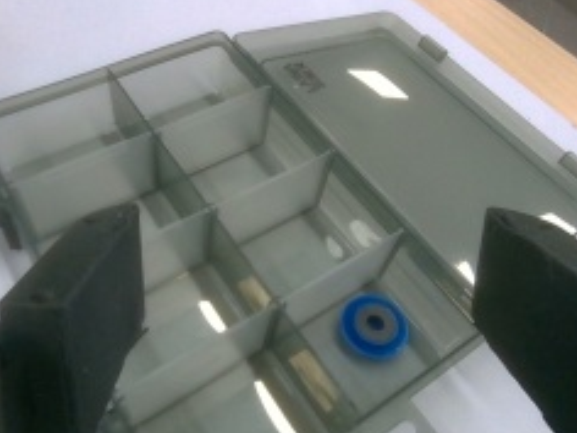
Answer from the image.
In reality, the blue disc at (375, 329) is 28 millimeters wide.
